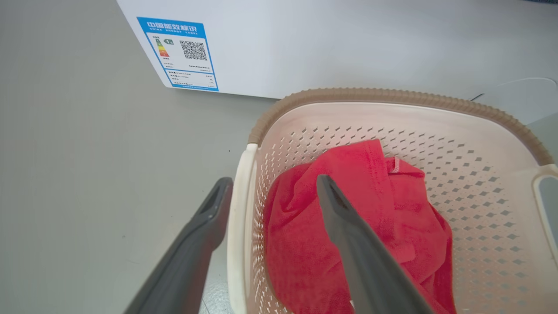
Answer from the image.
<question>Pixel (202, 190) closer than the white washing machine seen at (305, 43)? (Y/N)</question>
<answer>N</answer>
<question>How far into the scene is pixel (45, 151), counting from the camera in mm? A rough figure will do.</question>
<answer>Close to 316 millimeters.</answer>
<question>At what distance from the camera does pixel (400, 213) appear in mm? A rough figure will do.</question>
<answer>About 251 millimeters.</answer>
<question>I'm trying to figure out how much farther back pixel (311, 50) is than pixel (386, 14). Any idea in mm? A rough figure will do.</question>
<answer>It's 51 millimeters deeper.</answer>
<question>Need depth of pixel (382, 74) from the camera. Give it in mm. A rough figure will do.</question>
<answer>267 millimeters from the camera.</answer>
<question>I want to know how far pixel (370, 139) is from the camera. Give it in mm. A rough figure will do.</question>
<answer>About 268 millimeters from the camera.</answer>
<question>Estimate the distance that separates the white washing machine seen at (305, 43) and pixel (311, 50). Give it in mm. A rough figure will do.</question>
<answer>It's about 12 millimeters.</answer>
